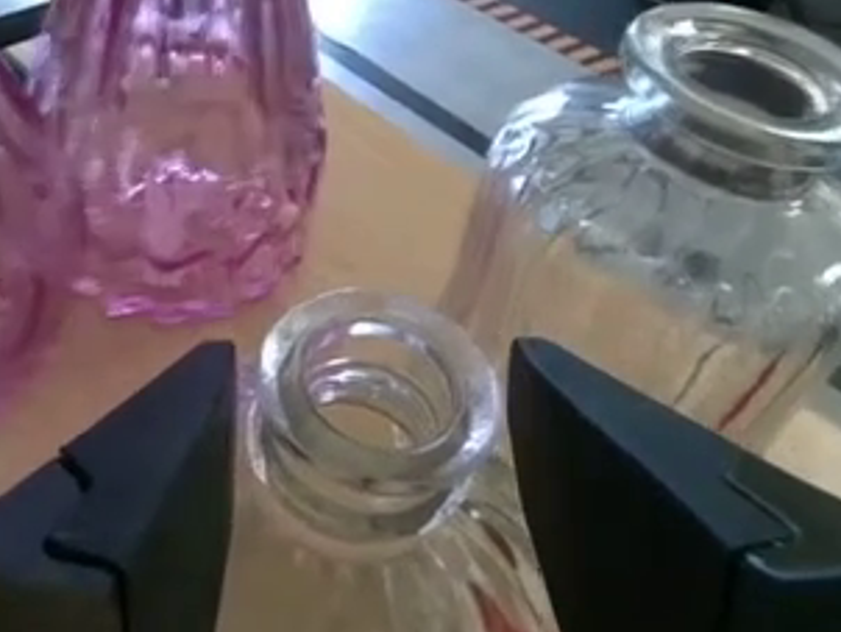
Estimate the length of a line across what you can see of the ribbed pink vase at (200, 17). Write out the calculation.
True size ~ 5.1 cm
Opposite edges: (49, 33), (306, 7)
Apparent size = sqrt((306 - 49)**2 + (33 - 7)**2) = 258 px
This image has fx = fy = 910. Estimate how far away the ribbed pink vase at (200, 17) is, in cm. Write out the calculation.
Depth = focal length * true size / apparent size = 910 * 5.1 / 258 = 18.0 cm
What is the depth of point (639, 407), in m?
0.084
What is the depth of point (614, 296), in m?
0.126
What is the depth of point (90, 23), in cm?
17.2
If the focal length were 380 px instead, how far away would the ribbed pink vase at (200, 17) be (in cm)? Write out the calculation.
Depth = focal length * true size / apparent size = 380 * 5.1 / 258 = 7.5 cm
